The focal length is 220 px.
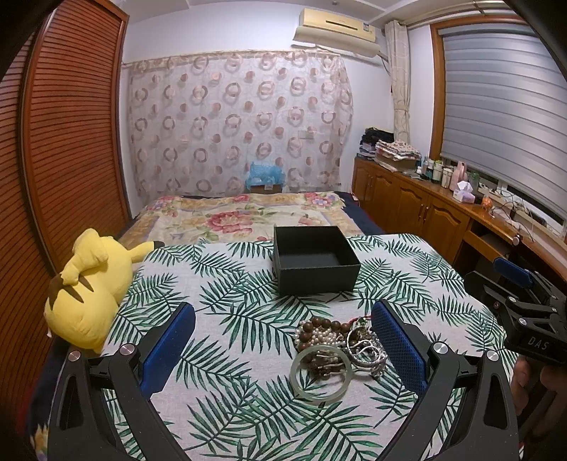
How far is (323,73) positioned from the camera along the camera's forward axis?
167.7 cm

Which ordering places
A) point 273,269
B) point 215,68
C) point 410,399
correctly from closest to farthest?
point 410,399
point 273,269
point 215,68

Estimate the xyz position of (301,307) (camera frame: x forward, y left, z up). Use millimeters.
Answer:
(321, -28, -100)

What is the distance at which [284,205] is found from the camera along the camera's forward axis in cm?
142.8

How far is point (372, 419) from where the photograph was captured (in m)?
0.168

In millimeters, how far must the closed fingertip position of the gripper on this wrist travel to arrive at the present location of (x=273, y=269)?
266

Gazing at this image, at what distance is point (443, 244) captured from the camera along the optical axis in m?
1.159

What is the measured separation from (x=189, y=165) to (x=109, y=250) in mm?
1639

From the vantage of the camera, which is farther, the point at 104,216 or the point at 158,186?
the point at 158,186

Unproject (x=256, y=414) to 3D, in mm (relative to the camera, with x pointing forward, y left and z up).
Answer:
(180, 29, -186)

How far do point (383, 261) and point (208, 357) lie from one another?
1.221 ft

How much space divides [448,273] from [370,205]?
177.3 centimetres

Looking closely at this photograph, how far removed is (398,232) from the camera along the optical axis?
1.639 m

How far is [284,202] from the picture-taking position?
1.458 meters

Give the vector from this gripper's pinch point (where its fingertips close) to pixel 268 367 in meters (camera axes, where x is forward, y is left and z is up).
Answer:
(0.103, 0.018, -0.119)

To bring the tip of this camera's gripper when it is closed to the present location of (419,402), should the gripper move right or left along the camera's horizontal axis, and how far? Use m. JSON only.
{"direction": "right", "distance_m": 0.040}

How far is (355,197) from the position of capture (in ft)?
7.576

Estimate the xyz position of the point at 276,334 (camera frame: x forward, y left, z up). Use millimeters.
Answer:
(278, 9, -126)

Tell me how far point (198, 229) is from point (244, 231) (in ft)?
0.829

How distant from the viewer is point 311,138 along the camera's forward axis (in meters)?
2.014

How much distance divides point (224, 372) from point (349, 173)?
2389 millimetres

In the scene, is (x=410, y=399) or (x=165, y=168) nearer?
(x=410, y=399)

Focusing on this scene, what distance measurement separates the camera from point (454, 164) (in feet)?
4.579

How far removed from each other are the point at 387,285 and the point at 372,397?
0.215 m

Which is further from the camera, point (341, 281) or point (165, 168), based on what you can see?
point (165, 168)

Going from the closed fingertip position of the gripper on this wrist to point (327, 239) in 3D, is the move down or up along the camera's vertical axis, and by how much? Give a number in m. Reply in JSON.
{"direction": "up", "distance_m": 0.038}

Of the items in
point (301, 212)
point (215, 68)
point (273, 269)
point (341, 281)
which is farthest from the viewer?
point (215, 68)
